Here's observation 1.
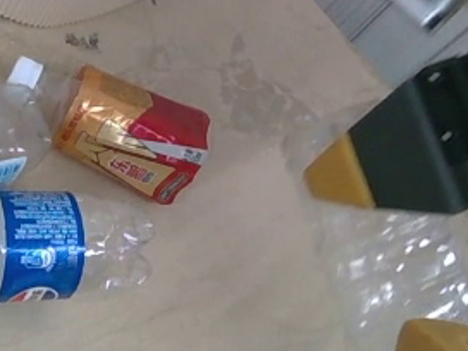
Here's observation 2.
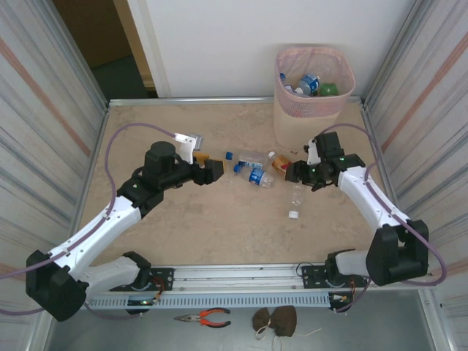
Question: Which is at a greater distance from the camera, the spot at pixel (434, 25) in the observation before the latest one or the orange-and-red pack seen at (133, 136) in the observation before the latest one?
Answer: the orange-and-red pack seen at (133, 136) in the observation before the latest one

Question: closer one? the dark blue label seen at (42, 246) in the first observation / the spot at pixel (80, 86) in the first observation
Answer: the dark blue label seen at (42, 246) in the first observation

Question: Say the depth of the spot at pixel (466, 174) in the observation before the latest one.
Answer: 29.9 cm

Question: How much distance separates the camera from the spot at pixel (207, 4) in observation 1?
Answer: 61.0 cm

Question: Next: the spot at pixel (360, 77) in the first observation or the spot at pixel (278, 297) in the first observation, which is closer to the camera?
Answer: the spot at pixel (278, 297) in the first observation

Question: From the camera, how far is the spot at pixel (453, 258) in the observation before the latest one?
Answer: 61.5 cm

